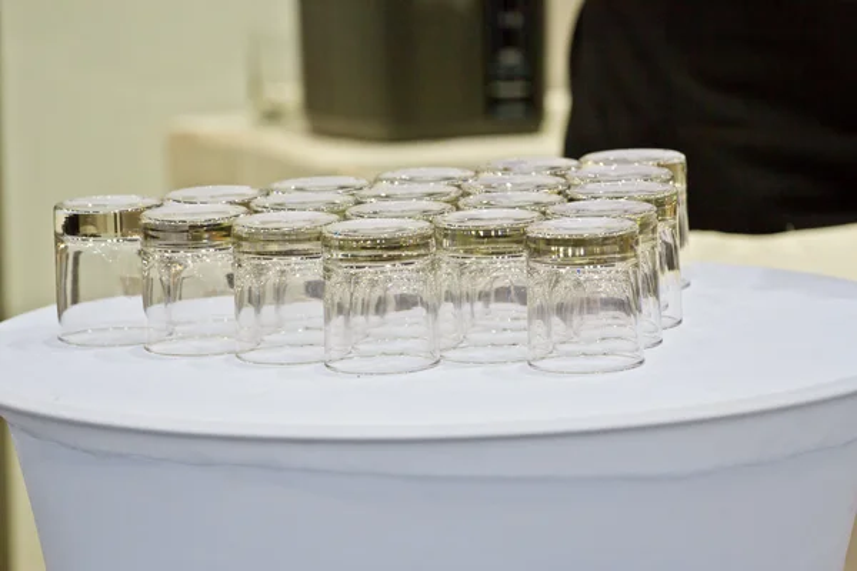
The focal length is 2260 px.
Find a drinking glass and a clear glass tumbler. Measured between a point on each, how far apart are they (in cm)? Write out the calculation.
Drinking glass: at (380, 296), depth: about 144.6 cm
Clear glass tumbler: at (583, 296), depth: about 142.3 cm
Difference across the image: about 12.8 cm
Depth difference = 144.6 - 142.3 = 2.3 cm
Straight-line distance = sqrt(difference across the image^2 + depth difference^2) = sqrt(12.8^2 + 2.3^2) = 13.0 cm
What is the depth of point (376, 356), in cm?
144.2
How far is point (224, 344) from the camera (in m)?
1.490
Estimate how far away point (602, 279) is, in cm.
141.5
